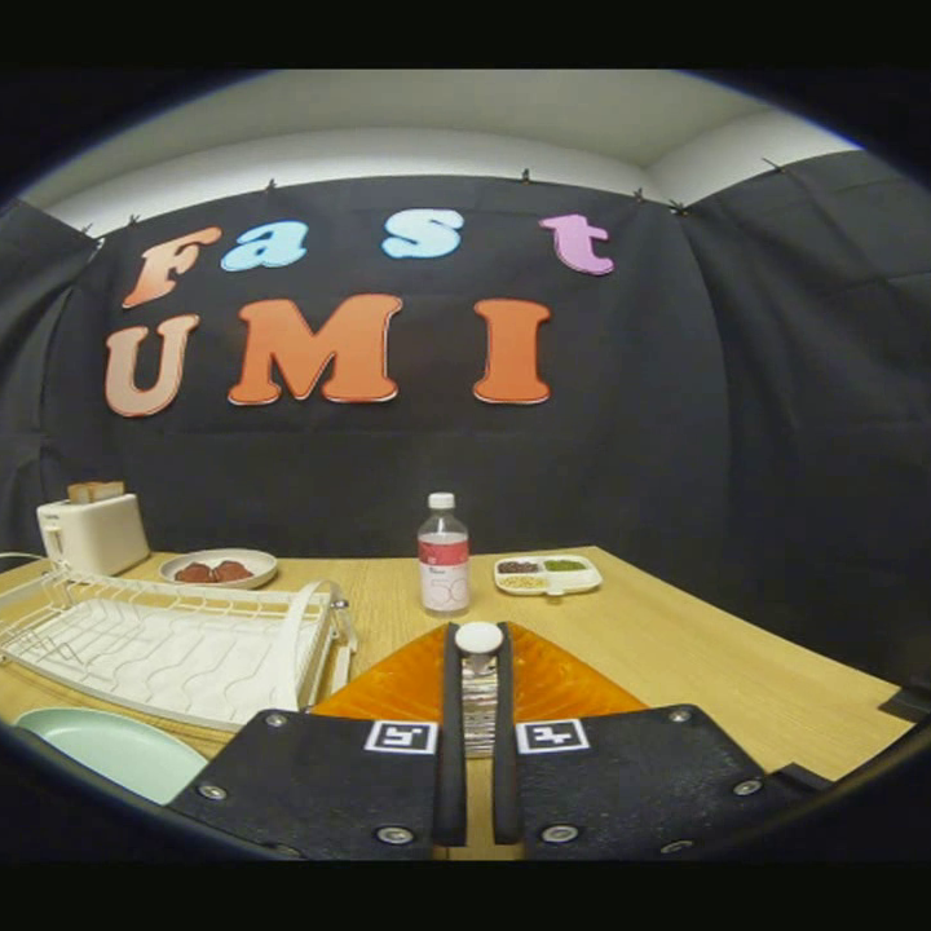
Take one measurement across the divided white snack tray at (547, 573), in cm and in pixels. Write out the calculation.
Physical size ≈ 16.4 cm
Edge pixels: (493, 576), (601, 576)
Apparent size = 601 − 493 = 108 px
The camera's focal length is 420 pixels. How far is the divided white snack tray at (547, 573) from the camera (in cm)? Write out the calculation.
Depth = focal length × physical size / apparent size = 420 × 16.4 / 108 = 63.8 cm
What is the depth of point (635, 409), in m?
0.858
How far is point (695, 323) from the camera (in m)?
0.831
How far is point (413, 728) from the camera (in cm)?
7.3
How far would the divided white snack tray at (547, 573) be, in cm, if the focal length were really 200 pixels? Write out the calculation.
Depth = focal length × physical size / apparent size = 200 × 16.4 / 108 = 30.4 cm
